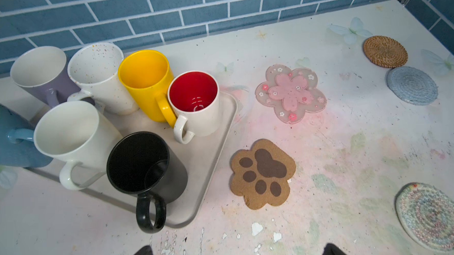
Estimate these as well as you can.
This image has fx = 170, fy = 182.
Is the black mug at column 141, row 165 lost if only the left half of the frame is kept? Answer in JSON. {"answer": "no"}
If the left and right halves of the photo were swapped, would the black mug at column 141, row 165 end up in the left half? Answer in JSON. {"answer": "no"}
